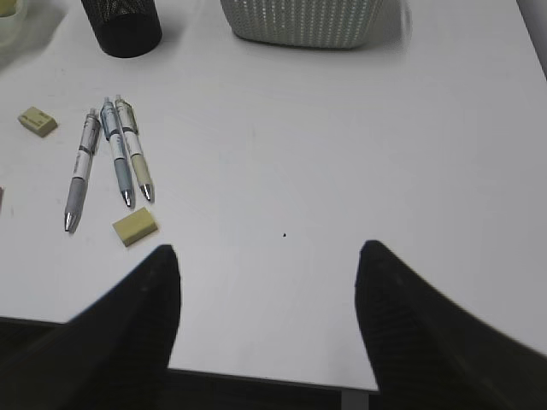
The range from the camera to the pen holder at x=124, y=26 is 449 millimetres.
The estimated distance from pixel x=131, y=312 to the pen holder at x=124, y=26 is 436 millimetres.
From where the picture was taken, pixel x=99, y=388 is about 65 millimetres away.
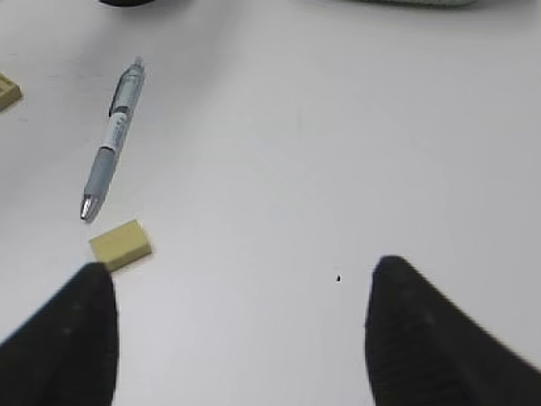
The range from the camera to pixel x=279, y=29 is 478 millimetres.
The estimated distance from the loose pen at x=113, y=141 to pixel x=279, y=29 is 155 millimetres.
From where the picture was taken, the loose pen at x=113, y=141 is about 414 millimetres away.
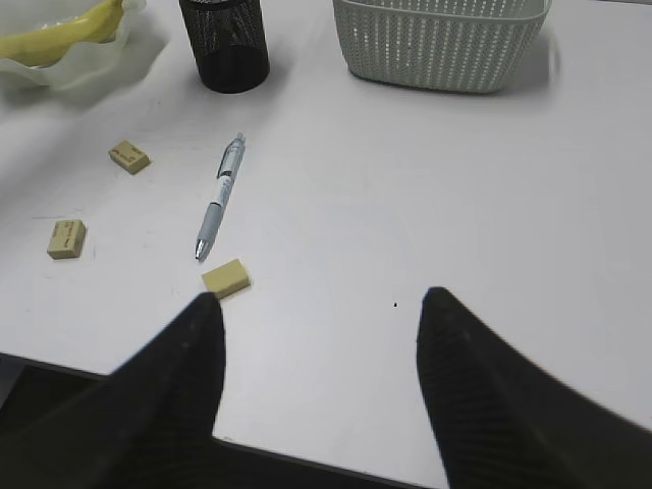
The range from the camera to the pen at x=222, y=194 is 422 millimetres.
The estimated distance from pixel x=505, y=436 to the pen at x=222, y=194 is 372 millimetres.
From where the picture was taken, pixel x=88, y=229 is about 408 millimetres away.
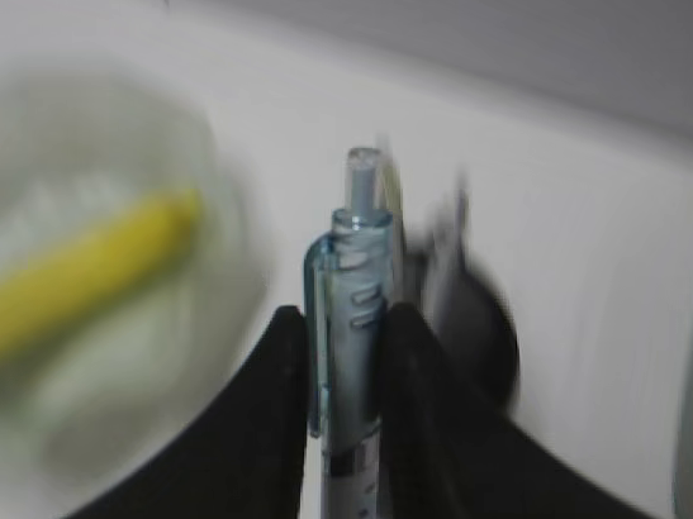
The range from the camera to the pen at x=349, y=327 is 107 millimetres.
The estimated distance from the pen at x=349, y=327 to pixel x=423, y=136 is 229 millimetres.
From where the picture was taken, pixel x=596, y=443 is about 270 millimetres away.
